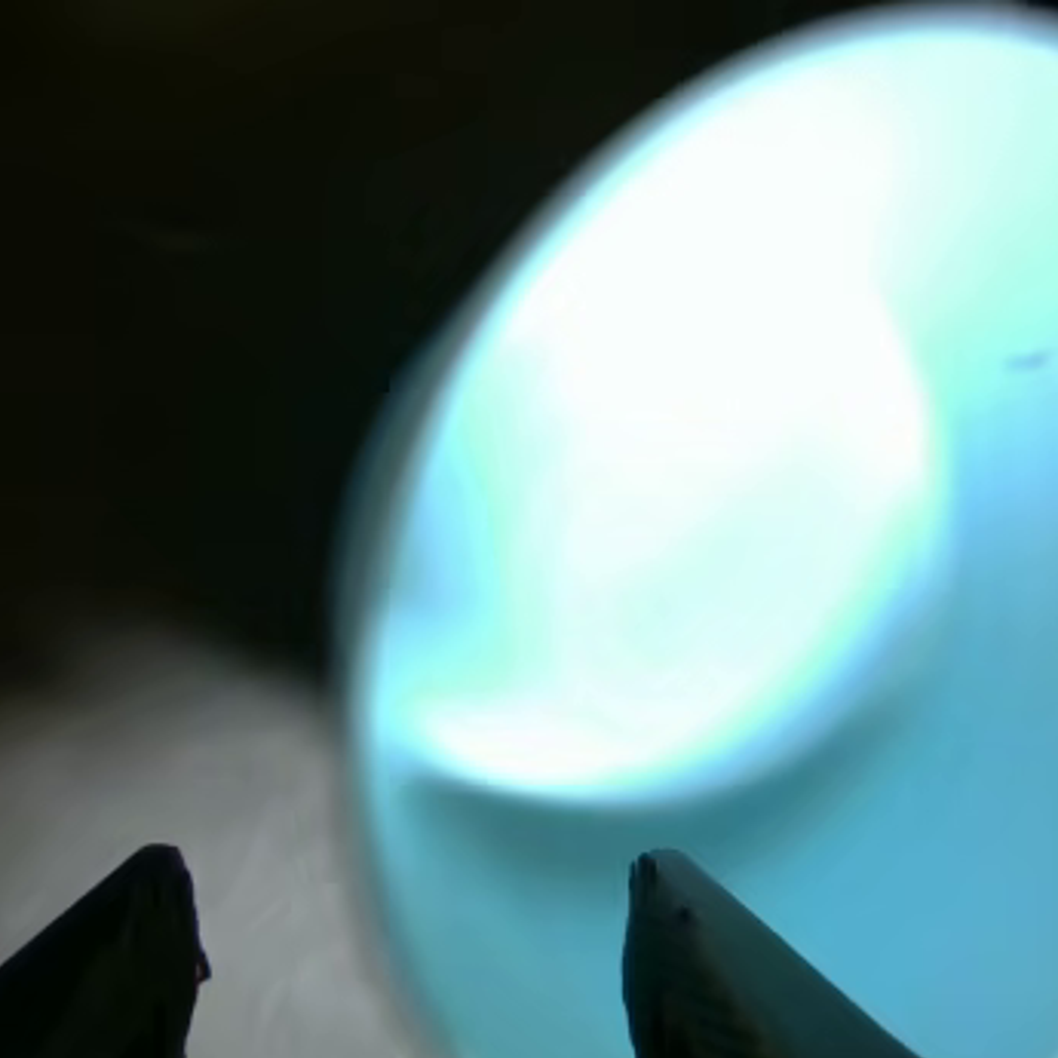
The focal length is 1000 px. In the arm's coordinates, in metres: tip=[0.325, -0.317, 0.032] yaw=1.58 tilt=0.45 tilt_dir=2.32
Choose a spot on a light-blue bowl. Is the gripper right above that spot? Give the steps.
Light-blue bowl: pixel (851, 581)
Spot straight below the gripper: (296, 771)
Gap right in the picture ≈ 0.083 m
Gap up in the picture ≈ 0.021 m
Picture right, in the arm's axes = (cos(yaw), sin(yaw)) = (cos(1.58), sin(1.58)) = (-0.009, 1.000)
Picture up, in the arm's axes = (-sin(yaw), cos(yaw)) = (-1.000, -0.009)
Move = gap right * picture right + gap up * picture up = 0.083 * (-0.009, 1.000) + 0.021 * (-1.000, -0.009) = (-0.022, 0.083) m
Target = tip + move = (0.325, -0.317) + (-0.022, 0.083) = (0.303, -0.234) m
Length of the move = sqrt((-0.022)^2 + 0.083^2) = 0.086 m
Lined up (within 0.02 m)? 0.086 >= 0.02, so no
